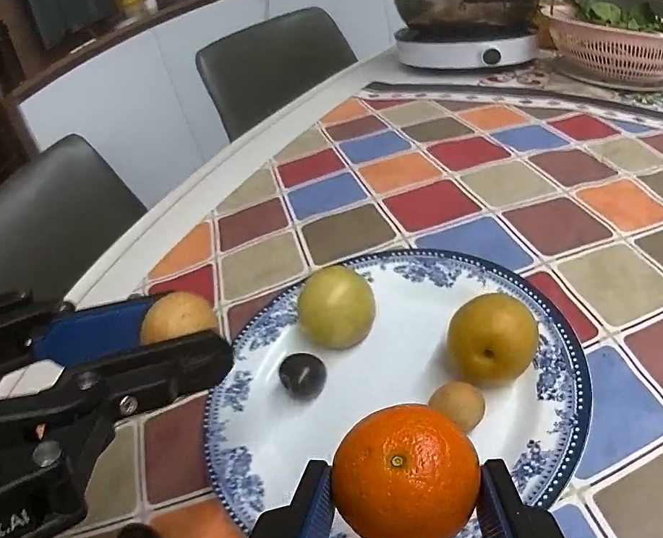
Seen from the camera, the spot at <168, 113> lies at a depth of 1061mm.
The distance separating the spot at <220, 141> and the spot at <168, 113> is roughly 197mm.
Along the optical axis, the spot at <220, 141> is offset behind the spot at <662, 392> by 1031mm.
